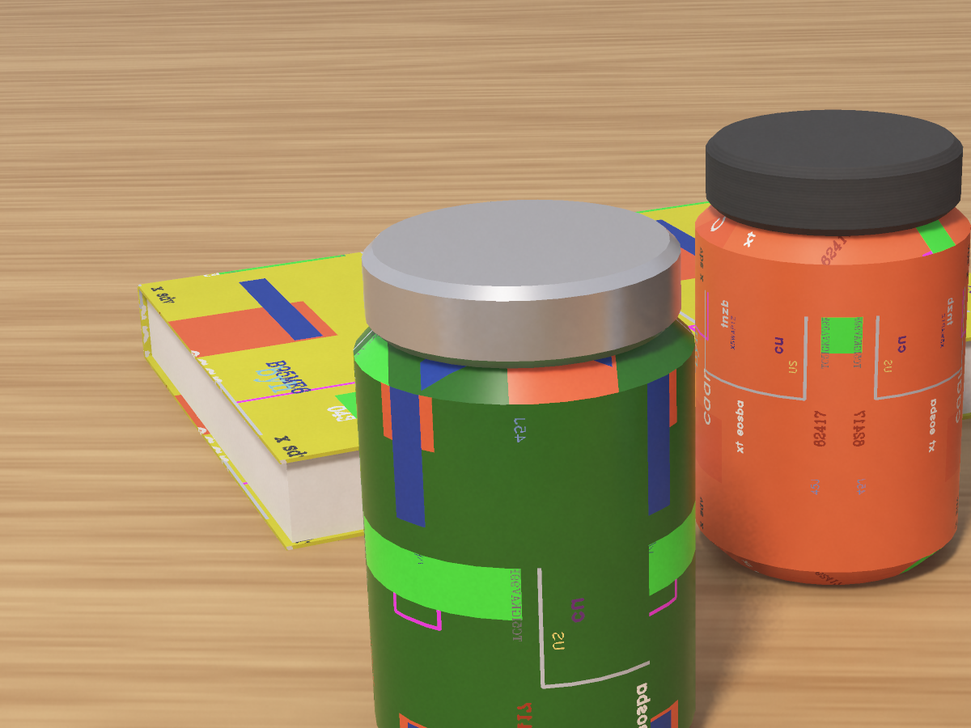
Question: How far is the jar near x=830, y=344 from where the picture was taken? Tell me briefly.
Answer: Estimated at 45.5 cm.

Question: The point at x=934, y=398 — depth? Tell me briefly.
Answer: Close to 46.7 cm.

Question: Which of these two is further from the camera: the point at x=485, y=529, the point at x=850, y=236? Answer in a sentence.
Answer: I think the point at x=850, y=236.

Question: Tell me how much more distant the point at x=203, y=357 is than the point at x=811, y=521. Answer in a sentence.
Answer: I'd say 10.0 cm.

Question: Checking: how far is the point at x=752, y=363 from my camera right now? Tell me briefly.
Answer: Roughly 46.4 cm.

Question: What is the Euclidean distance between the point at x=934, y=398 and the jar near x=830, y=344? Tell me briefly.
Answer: Around 3.0 cm.

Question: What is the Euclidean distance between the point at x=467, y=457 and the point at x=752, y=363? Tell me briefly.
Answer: ~11.2 cm

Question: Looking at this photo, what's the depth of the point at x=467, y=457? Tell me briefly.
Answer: Somewhere near 37.2 cm.

